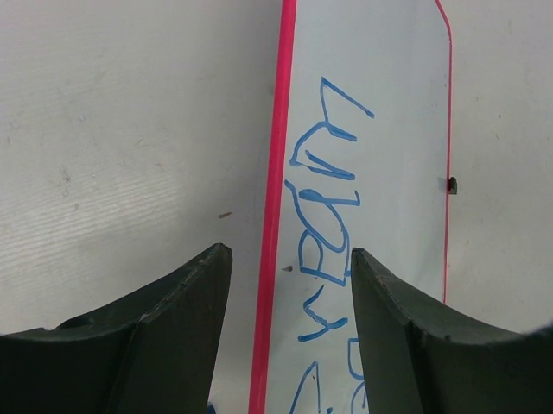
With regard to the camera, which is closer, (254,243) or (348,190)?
(348,190)

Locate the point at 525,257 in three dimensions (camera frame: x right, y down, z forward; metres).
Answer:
(0.340, 0.069, 0.484)

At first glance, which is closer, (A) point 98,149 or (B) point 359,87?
(B) point 359,87

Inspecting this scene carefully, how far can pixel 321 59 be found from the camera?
198 millimetres

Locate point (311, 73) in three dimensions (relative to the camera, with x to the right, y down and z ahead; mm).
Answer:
(18, -68, 191)

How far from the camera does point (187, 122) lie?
330mm

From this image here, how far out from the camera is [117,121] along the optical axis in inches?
12.17

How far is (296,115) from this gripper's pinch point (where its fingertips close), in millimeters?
72

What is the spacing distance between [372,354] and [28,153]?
29.1 centimetres

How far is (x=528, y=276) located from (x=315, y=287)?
0.439 m

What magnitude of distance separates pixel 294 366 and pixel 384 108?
0.185 metres

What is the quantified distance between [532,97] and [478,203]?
0.197m

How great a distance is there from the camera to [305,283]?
0.606ft

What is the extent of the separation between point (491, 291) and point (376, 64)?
1.163 feet

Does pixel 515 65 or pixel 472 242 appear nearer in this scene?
pixel 472 242

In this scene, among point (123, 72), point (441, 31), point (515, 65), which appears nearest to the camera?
point (123, 72)

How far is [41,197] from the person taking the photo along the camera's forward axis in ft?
0.943

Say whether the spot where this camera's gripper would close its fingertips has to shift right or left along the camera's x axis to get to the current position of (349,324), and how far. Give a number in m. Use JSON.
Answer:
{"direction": "right", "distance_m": 0.039}

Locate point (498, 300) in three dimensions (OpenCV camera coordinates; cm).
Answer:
(28.7, 12.1, 45.9)

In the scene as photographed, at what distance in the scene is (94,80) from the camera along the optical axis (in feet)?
1.001

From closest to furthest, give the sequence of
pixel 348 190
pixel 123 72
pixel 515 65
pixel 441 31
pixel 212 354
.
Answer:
pixel 212 354 < pixel 348 190 < pixel 123 72 < pixel 441 31 < pixel 515 65

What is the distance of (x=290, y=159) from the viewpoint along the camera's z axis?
17.9 cm

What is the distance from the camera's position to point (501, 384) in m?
0.040

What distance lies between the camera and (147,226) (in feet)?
1.025

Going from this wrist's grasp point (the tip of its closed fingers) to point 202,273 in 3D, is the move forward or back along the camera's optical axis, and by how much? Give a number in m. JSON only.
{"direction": "back", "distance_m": 0.038}

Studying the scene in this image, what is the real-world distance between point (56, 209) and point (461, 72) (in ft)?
1.533

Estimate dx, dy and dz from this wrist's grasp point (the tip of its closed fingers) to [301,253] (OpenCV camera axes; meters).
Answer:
(0.008, 0.004, 0.034)
